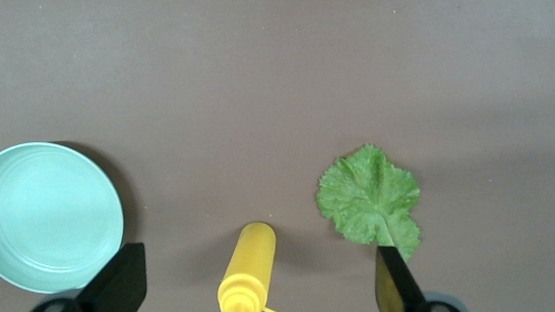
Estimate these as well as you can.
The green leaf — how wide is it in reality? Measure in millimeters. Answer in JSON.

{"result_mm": 143}

